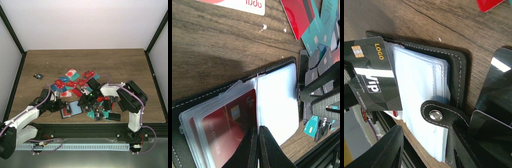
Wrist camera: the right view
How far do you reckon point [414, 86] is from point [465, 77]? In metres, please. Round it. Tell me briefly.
The straight-line distance between point [414, 86] and point [465, 77] is 0.05 m.
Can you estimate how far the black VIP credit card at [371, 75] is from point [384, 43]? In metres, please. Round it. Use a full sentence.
A straight line from point [384, 43] to the black VIP credit card at [371, 75] would be 0.03 m long.
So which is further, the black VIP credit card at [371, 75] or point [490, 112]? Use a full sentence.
Between point [490, 112] and the black VIP credit card at [371, 75], the one that lies farther from the camera is the black VIP credit card at [371, 75].
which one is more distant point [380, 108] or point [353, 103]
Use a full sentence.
Looking at point [380, 108] and point [353, 103], the one further back is point [353, 103].
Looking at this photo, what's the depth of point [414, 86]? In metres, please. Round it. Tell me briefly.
Point [414, 86] lies at roughly 0.11 m from the camera.
